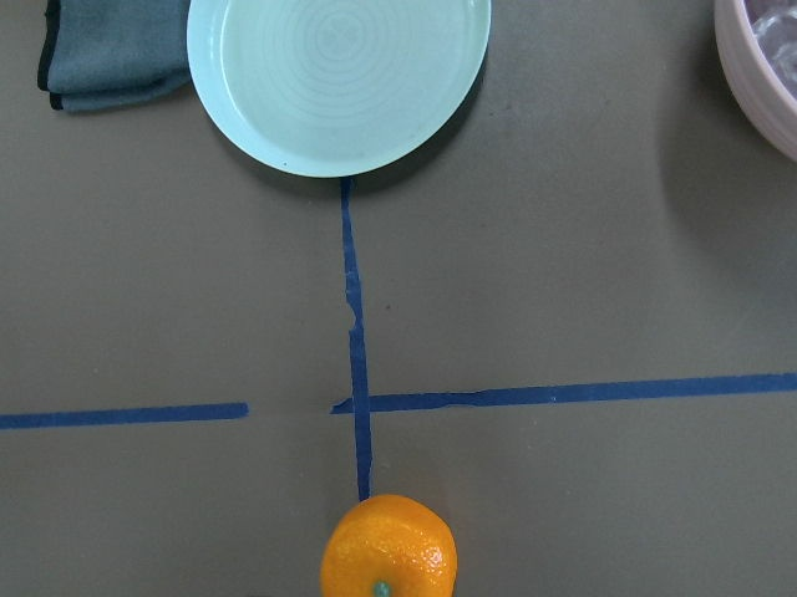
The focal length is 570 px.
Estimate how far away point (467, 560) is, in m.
0.337
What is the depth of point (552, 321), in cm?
33.5
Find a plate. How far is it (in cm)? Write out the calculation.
Location: (325, 87)
Endpoints: (196, 88), (470, 88)
Size in the image = 470 - 196 = 274 px
True size: about 17.1 cm
Distance from the camera = focal length * true size / size in the image = 570 * 17.1 / 274 = 35.6 cm
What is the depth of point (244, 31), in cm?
37.0
